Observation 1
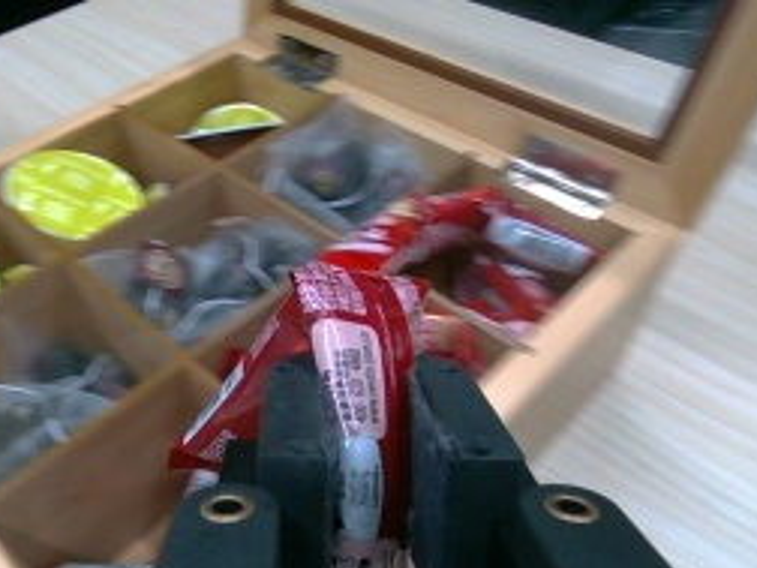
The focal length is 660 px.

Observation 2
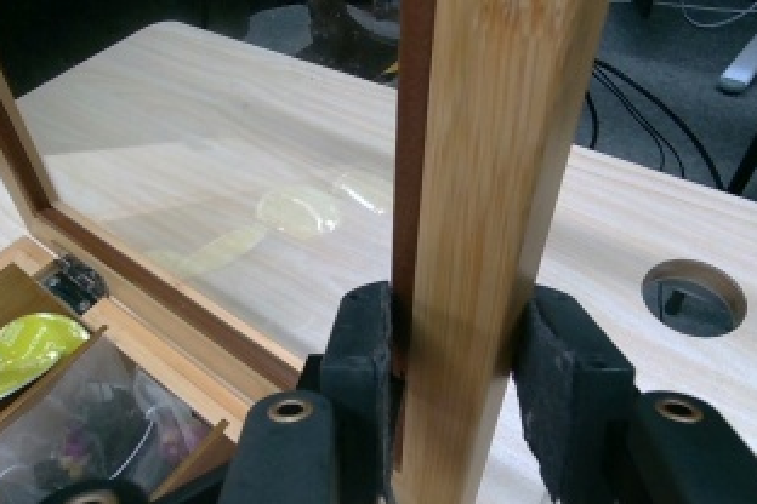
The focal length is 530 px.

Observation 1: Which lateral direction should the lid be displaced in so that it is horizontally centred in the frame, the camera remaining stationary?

left

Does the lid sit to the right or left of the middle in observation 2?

left

